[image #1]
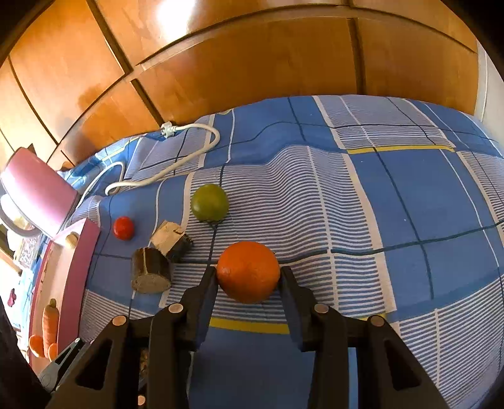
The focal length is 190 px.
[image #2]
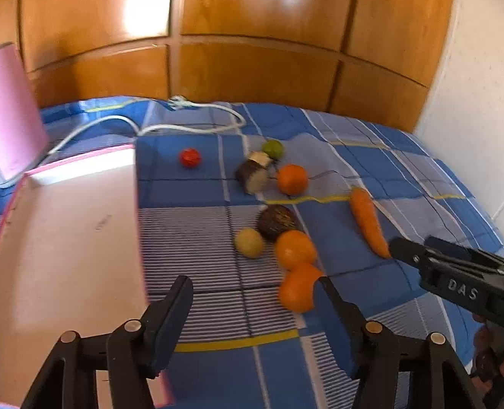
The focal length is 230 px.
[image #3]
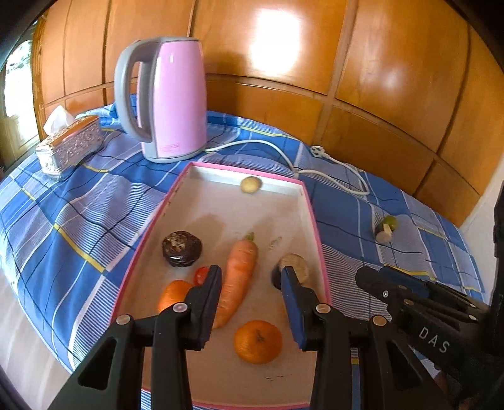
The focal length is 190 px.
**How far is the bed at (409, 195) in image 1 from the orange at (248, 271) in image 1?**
Looks like 14.7 centimeters.

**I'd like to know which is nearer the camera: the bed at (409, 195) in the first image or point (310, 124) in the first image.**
The bed at (409, 195) in the first image, it seems.

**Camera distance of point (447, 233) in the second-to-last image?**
Estimated at 27.6 centimeters.

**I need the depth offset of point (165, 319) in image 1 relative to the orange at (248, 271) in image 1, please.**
Around -3.5 centimeters, I think.

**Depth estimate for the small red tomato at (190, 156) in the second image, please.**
Maybe 29.8 centimeters.

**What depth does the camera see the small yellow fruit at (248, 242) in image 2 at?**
20.7 centimeters, roughly.

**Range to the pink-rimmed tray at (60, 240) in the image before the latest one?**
About 18.5 centimeters.

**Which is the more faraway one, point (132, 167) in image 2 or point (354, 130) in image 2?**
The farther one is point (354, 130) in image 2.

